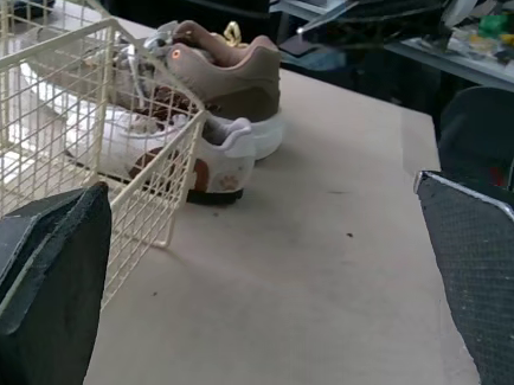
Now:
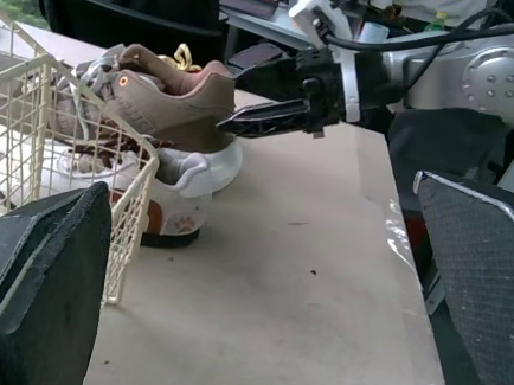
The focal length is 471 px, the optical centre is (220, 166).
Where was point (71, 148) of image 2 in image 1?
[129, 111]
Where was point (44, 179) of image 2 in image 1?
[105, 138]
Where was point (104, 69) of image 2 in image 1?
[159, 43]
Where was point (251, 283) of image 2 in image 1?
[289, 240]
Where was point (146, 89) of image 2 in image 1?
[197, 61]
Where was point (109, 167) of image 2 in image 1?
[162, 128]
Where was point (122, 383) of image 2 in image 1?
[168, 311]
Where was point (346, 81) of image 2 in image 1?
moved
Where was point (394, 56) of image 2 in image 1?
moved
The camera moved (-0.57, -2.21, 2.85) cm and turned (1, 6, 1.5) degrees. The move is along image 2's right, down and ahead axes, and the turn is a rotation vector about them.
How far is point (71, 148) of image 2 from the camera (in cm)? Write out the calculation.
Same point in image 1: (129, 111)
Lens distortion: small
Corrected for the turn = (129, 111) rotated by (-1, -6, -1.5) degrees = (75, 121)
Parallax in y = 121 − 148 = -27 px
Pixels from centre = 121 − 166 = -45 px
Depth = (focal length × move down − pixels from centre × move ahead) ÷ parallax = (471 × (-2.21) − (-45) × 2.85) ÷ (-27) = (-1040.91 − (-128.25)) ÷ (-27) = -912.66 ÷ (-27) = 33.8 cm
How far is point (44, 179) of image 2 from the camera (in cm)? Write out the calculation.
Same point in image 1: (105, 138)
Lens distortion: small
Corrected for the turn = (105, 138) rotated by (-1, -6, -1.5) degrees = (51, 149)
Parallax in y = 149 − 179 = -30 px
Pixels from centre = 149 − 166 = -17 px
Depth = (focal length × move down − pixels from centre × move ahead) ÷ parallax = (471 × (-2.21) − (-17) × 2.85) ÷ (-30) = (-1040.91 − (-48.45)) ÷ (-30) = -992.46 ÷ (-30) = 33.1 cm
